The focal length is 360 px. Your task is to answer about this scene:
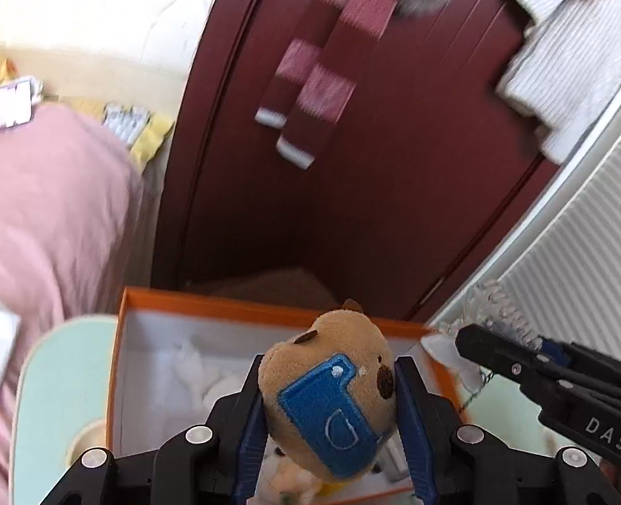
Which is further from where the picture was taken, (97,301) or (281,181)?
(281,181)

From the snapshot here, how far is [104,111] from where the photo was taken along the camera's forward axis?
50.4 centimetres

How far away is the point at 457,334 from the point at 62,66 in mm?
755

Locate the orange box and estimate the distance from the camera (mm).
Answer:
(132,352), 229 mm

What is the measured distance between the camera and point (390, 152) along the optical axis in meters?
0.690

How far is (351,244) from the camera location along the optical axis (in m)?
0.846

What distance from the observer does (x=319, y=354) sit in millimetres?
100

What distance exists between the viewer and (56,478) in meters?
0.146

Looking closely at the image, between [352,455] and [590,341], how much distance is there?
28.79 inches

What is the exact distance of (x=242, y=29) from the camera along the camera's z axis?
512mm

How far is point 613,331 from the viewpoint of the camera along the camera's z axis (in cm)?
50.5

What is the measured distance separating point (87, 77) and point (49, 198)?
318 mm

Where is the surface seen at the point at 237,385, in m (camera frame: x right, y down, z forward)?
(-0.055, 0.097, 0.248)

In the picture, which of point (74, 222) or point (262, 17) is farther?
point (262, 17)

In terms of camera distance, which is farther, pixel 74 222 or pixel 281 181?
pixel 281 181

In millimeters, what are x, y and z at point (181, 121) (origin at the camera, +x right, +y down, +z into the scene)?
(-240, -243, 604)

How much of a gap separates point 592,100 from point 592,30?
0.142 meters

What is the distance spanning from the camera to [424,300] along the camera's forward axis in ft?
3.238

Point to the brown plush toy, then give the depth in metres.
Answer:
[327,375], 0.093 metres
